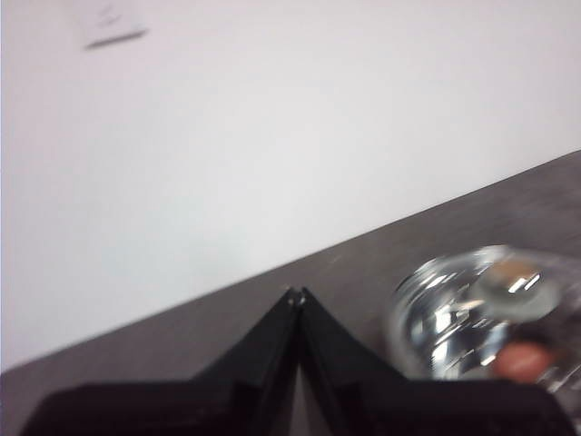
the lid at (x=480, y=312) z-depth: 386mm
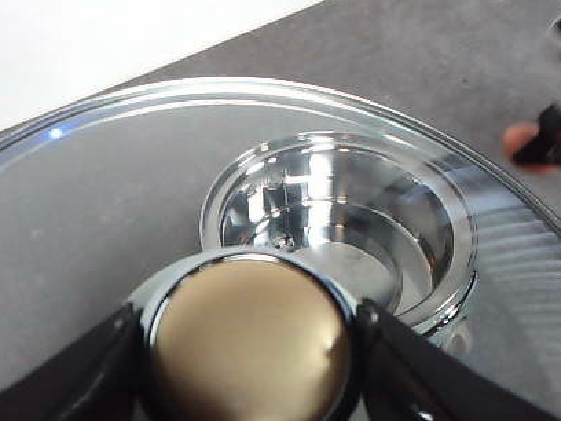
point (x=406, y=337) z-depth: 111mm
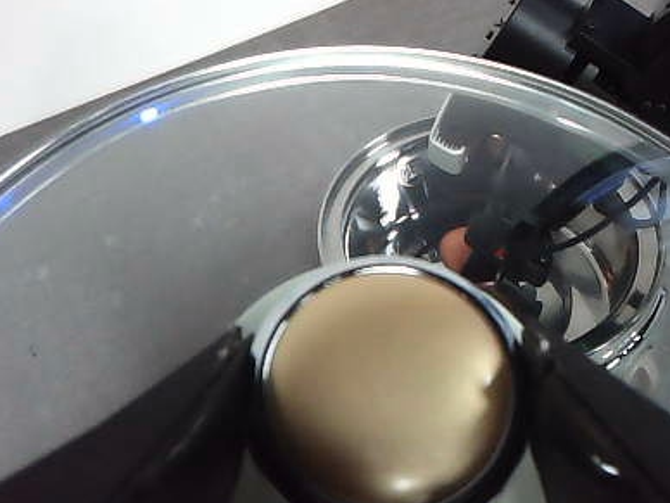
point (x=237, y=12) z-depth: 892mm
